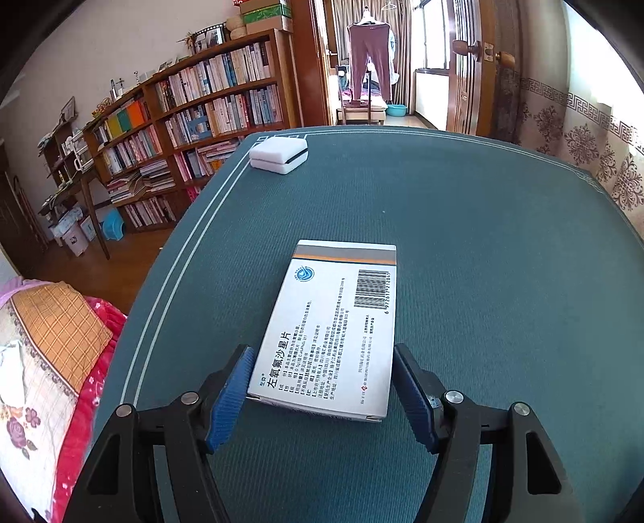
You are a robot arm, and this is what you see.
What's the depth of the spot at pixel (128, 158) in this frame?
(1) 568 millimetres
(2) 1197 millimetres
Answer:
(2) 1197 millimetres
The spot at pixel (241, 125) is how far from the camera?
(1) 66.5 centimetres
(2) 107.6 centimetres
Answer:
(2) 107.6 centimetres
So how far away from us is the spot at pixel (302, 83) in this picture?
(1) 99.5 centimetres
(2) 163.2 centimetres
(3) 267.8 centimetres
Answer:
(1) 99.5 centimetres
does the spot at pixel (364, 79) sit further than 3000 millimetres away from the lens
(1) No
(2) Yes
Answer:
(1) No
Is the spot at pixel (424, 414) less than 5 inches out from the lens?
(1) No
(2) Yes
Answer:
(2) Yes
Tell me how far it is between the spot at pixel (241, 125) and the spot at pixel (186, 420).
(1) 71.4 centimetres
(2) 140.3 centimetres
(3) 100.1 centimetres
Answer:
(2) 140.3 centimetres
